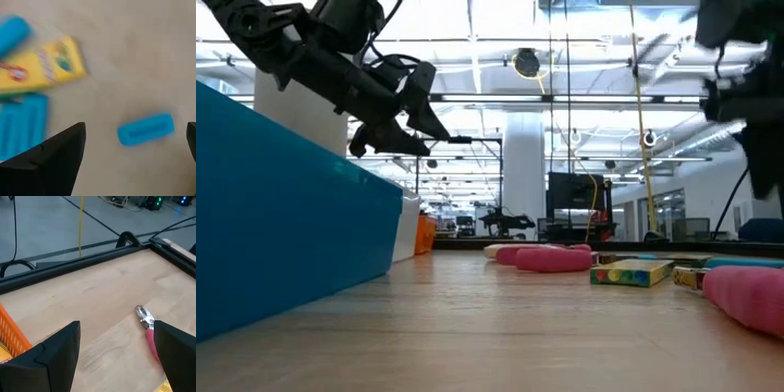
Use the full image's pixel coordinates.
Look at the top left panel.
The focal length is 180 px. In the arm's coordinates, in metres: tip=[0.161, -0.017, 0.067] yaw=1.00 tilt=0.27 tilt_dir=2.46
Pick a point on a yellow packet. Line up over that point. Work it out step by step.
Yellow packet: pixel (33, 68)
Going straight down, the gripper lands at: (127, 108)
Offset right in the picture ~ -0.091 m
Offset up in the picture ~ 0.042 m
Picture right, in the arm's axes = (cos(yaw), sin(yaw)) = (cos(1.00), sin(1.00)) = (0.540, 0.841)
Picture up, in the arm's axes = (-sin(yaw), cos(yaw)) = (-0.841, 0.540)
Move = offset right * picture right + offset up * picture up = -0.091 * (0.540, 0.841) + 0.042 * (-0.841, 0.540) = (-0.084, -0.054) m
Goal = tip + move = (0.161, -0.017) + (-0.084, -0.054) = (0.077, -0.071) m
Length of the move = sqrt((-0.084)**2 + (-0.054)**2) = 0.100 m
Lined up before moving (within 0.02 m)? 0.100 >= 0.02, so no
